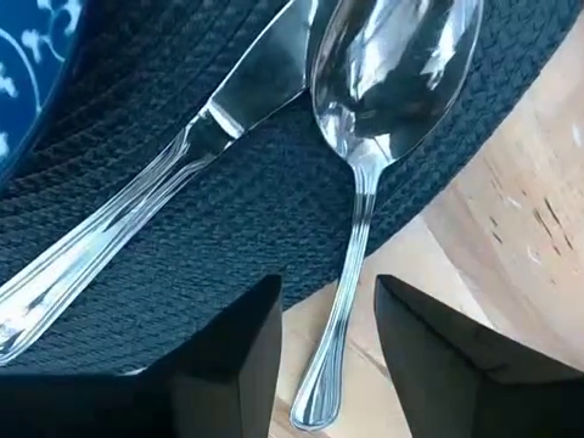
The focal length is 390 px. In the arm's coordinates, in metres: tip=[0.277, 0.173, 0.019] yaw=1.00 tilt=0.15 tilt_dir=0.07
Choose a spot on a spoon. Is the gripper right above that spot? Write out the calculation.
Spoon: pixel (386, 60)
Where the gripper would land: (320, 255)
Gap right in the image: about 0.014 m
Gap up in the image: about 0.058 m
Image right, in the arm's axes = (cos(yaw), sin(yaw)) = (cos(1.00), sin(1.00)) = (0.540, 0.841)
Image up, in the arm's axes = (-sin(yaw), cos(yaw)) = (-0.841, 0.540)
Move = gap right * image right + gap up * image up = 0.014 * (0.540, 0.841) + 0.058 * (-0.841, 0.540) = (-0.041, 0.043) m
New position = tip + move = (0.277, 0.173) + (-0.041, 0.043) = (0.236, 0.216) m
Length of the move = sqrt((-0.041)^2 + 0.043^2) = 0.059 m
Lined up (within 0.02 m)? 0.059 >= 0.02, so no
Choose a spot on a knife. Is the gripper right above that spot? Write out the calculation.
Knife: pixel (118, 226)
Where the gripper would land: (320, 255)
Gap right in the image: about -0.058 m
Gap up in the image: about 0.015 m
Image right, in the arm's axes = (cos(yaw), sin(yaw)) = (cos(1.00), sin(1.00)) = (0.540, 0.841)
Image up, in the arm's axes = (-sin(yaw), cos(yaw)) = (-0.841, 0.540)
Move = gap right * image right + gap up * image up = -0.058 * (0.540, 0.841) + 0.015 * (-0.841, 0.540) = (-0.044, -0.041) m
New position = tip + move = (0.277, 0.173) + (-0.044, -0.041) = (0.233, 0.132) m
Length of the move = sqrt((-0.044)^2 + (-0.041)^2) = 0.060 m
Lined up (within 0.02 m)? 0.060 >= 0.02, so no
